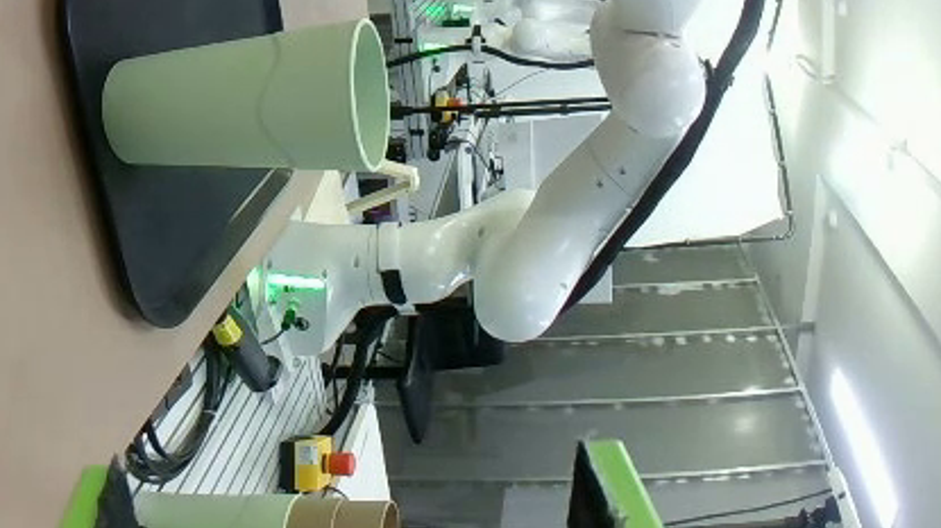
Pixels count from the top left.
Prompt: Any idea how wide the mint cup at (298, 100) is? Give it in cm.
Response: approx. 7.0cm

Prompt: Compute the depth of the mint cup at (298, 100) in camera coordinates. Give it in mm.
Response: approx. 417mm

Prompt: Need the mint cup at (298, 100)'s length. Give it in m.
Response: approx. 0.168m

